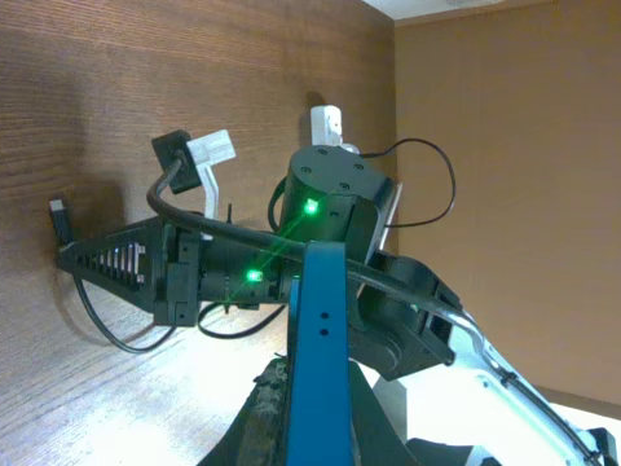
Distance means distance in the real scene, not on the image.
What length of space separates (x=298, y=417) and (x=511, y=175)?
0.904 m

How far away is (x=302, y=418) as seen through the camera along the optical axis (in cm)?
7.3

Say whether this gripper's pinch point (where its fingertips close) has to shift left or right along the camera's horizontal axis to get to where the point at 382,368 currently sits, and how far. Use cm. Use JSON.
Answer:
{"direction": "right", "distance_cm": 4.8}

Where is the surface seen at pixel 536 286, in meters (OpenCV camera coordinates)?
(0.484, 0.115, 0.880)

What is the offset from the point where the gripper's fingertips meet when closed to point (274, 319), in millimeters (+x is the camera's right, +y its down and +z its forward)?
(-50, 82, 474)

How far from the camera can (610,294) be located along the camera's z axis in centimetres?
80.8

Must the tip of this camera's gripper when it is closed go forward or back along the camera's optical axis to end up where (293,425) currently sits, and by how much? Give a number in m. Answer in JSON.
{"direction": "back", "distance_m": 0.023}

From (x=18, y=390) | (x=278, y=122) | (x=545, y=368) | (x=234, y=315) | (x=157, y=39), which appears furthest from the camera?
(x=545, y=368)

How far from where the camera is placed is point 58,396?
320 millimetres

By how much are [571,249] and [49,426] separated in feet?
2.929

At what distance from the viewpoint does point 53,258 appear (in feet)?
1.021

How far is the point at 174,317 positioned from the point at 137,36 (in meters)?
0.246

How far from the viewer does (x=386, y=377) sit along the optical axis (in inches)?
12.03

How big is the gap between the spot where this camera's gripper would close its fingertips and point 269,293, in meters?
0.212

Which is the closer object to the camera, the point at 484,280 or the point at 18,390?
the point at 18,390

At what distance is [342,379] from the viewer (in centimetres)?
8.0

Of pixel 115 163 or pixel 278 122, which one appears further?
pixel 278 122

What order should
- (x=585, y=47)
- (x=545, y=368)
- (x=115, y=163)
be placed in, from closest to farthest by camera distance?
(x=115, y=163) < (x=585, y=47) < (x=545, y=368)

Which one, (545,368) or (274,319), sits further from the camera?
(545,368)

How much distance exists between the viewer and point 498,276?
36.12 inches

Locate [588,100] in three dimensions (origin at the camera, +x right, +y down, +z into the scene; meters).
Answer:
(0.519, -0.248, 0.763)

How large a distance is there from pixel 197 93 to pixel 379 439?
0.421 meters

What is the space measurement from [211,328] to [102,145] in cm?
22.1

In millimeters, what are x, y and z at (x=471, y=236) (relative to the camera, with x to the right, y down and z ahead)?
(362, 7, 932)

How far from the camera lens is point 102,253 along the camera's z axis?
0.990ft

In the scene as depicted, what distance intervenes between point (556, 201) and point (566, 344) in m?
0.311

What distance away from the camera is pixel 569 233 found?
82.4cm
